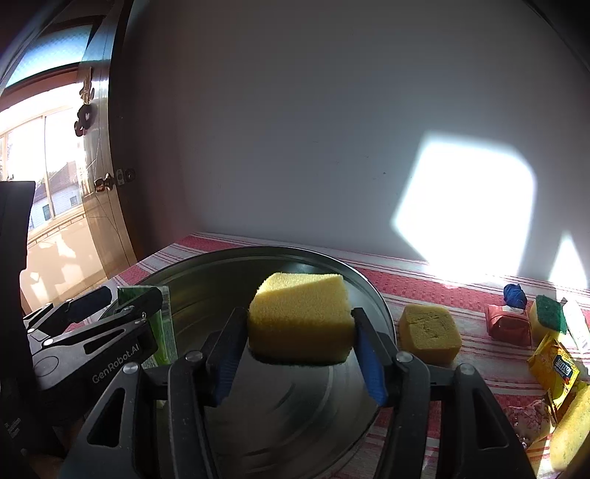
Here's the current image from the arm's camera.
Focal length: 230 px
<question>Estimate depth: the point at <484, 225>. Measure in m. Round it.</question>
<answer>The camera is 0.27 metres from the point at <484, 225>.</answer>
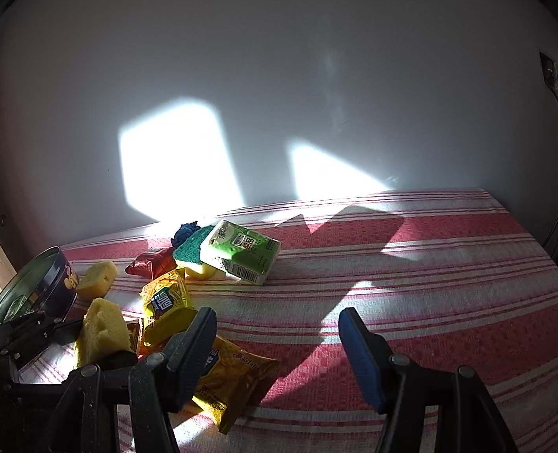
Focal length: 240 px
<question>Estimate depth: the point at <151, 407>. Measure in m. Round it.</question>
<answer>The camera is 0.05 metres from the point at <151, 407>.</answer>
